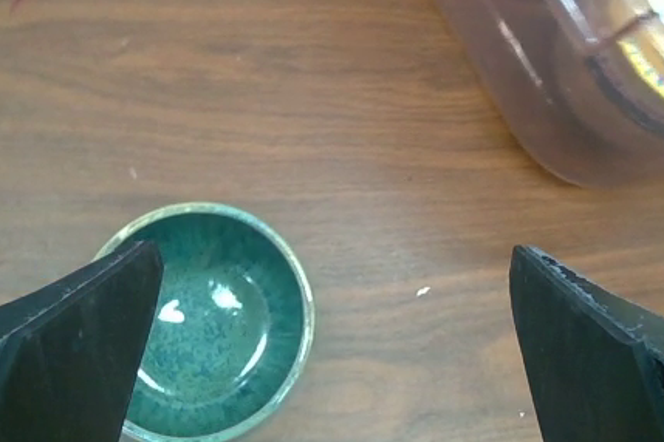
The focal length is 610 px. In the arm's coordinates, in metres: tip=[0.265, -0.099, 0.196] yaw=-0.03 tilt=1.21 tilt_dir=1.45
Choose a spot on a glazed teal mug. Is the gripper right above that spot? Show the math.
Glazed teal mug: at (234, 325)
Where the gripper would land: (262, 323)
Gap right in the image: about -0.013 m
Gap up in the image: about 0.000 m
Image right, in the arm's axes = (cos(yaw), sin(yaw)) = (cos(-0.03), sin(-0.03)) = (1.000, -0.030)
Image up, in the arm's axes = (-sin(yaw), cos(yaw)) = (0.030, 1.000)
Move = gap right * image right + gap up * image up = -0.013 * (1.000, -0.030) + 0.000 * (0.030, 1.000) = (-0.013, 0.000) m
Target = tip + move = (0.265, -0.099) + (-0.013, 0.000) = (0.252, -0.099) m
Length of the move = sqrt((-0.013)^2 + 0.000^2) = 0.013 m
Lined up (within 0.02 m)? 0.013 < 0.02, so yes
